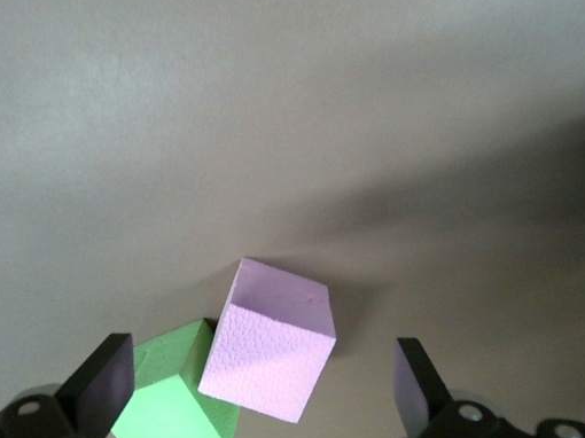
the green cube left/right from fingers:
0.056 m to the left.
the pink block forward separation from the fingertips along the gripper's axis:
0.069 m.
EE-frame vertical error the green cube:
0.065 m down.
forward TCP travel left to the green cube:
0.083 m.
